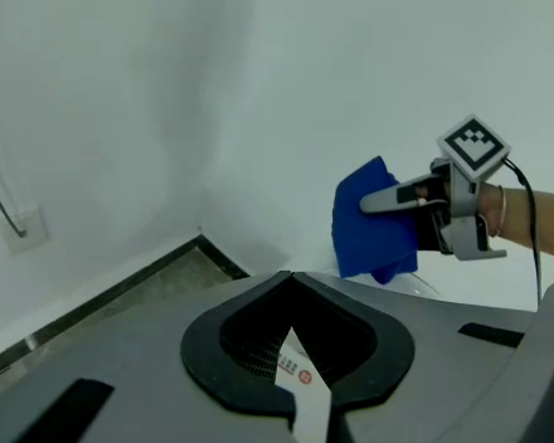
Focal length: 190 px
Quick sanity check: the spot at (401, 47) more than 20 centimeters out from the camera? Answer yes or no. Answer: yes
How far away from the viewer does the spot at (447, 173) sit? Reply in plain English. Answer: It's roughly 15.8 centimeters from the lens.
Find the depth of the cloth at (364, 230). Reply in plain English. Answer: Depth: 23.4 centimeters.
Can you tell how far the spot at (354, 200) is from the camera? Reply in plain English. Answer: The spot at (354, 200) sits about 25.1 centimeters away.
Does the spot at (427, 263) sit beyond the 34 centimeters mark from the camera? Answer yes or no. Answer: yes
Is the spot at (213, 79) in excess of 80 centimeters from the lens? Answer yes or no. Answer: no
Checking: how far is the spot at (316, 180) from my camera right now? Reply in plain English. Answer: Roughly 54.7 centimeters from the viewpoint.
